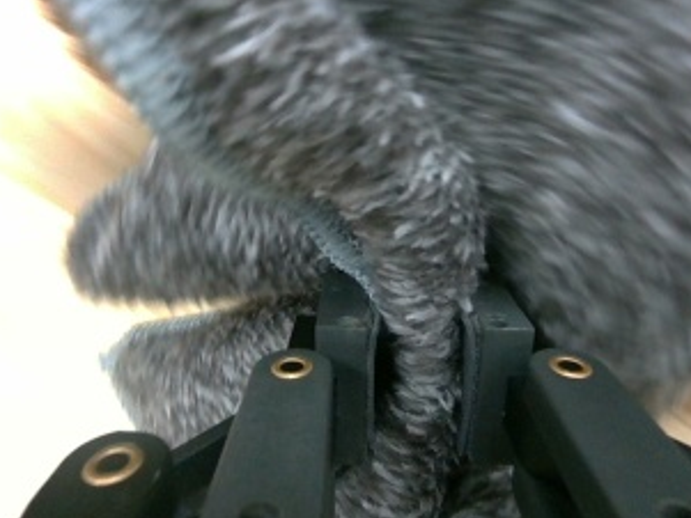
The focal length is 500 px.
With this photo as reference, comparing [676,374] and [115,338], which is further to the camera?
[115,338]

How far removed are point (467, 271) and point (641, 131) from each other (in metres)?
0.034

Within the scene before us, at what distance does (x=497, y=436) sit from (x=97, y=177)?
0.171m

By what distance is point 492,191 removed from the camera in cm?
8.5

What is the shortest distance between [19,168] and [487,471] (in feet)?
0.648

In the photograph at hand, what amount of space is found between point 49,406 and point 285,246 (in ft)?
0.363

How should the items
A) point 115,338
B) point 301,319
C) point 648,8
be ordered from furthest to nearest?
point 115,338 → point 301,319 → point 648,8

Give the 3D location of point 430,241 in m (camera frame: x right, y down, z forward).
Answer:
(0.014, -0.003, 0.079)

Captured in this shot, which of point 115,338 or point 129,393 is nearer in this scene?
point 129,393

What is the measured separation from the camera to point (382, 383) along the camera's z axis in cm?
9.0

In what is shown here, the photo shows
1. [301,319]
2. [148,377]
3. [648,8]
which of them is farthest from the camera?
[148,377]

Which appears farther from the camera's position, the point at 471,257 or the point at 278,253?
the point at 278,253

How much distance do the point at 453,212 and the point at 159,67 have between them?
5.0 centimetres

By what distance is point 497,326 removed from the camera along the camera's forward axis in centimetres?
7.5

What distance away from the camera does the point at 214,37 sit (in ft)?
0.231

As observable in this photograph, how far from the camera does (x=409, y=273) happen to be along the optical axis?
0.267ft

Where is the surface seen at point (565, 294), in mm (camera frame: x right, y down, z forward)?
(38, 6, 85)

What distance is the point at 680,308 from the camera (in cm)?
8.0

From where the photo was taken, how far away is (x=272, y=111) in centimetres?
7.4

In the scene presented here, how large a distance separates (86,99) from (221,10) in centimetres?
16.7

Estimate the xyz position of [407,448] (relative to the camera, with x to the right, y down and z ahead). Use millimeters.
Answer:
(11, 34, 88)

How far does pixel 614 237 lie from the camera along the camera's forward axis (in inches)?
3.12

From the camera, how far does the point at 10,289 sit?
0.173 m
